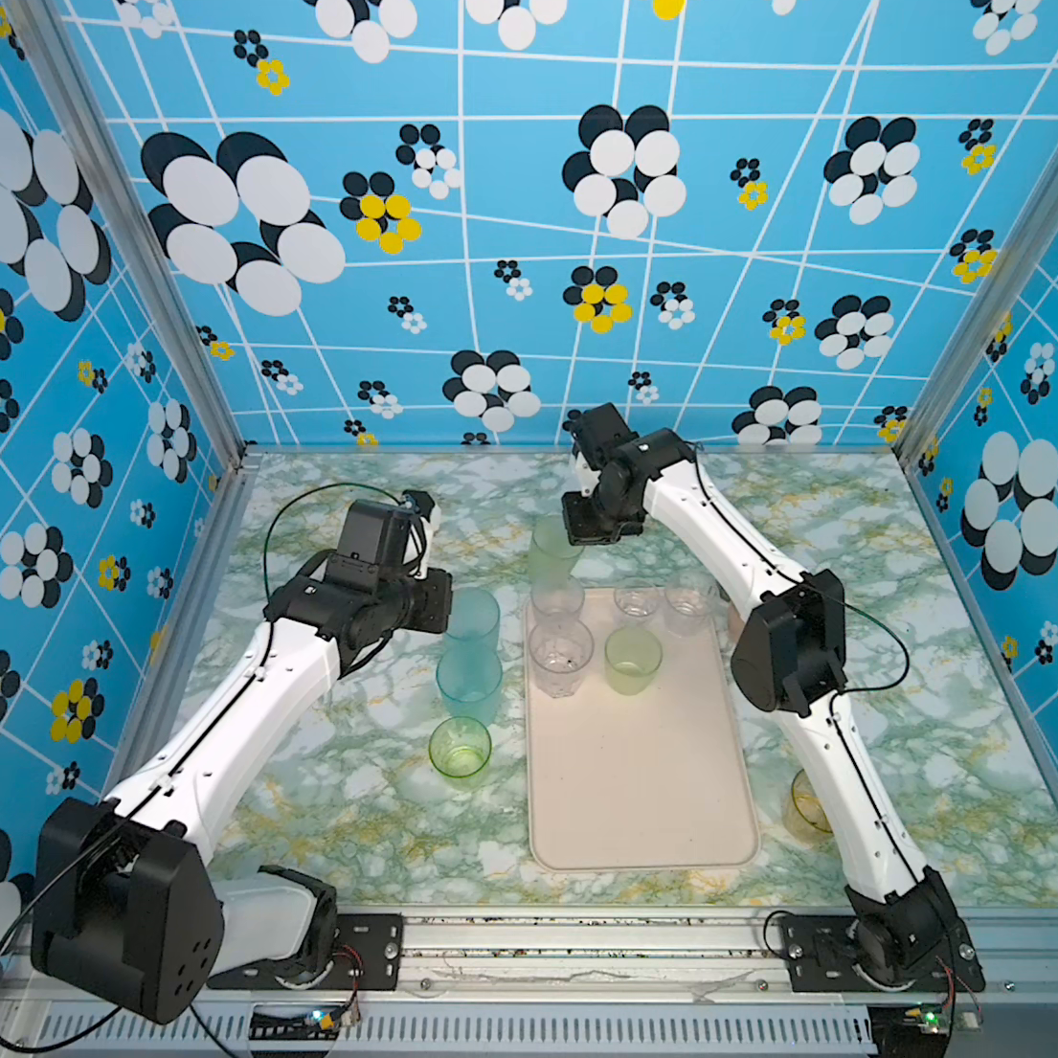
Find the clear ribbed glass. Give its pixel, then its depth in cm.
(636, 601), 100.9 cm
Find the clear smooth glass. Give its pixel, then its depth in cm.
(559, 649), 95.7 cm
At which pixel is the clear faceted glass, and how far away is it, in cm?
(689, 596), 100.9 cm
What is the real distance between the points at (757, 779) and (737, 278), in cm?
68.9
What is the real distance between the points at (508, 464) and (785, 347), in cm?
48.6
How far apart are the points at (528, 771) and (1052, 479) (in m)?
0.785
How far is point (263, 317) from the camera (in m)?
1.072
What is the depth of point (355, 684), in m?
0.956
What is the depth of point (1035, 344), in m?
0.963
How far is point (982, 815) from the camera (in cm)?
84.4
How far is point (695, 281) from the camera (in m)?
1.026
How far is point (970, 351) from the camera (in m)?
1.064
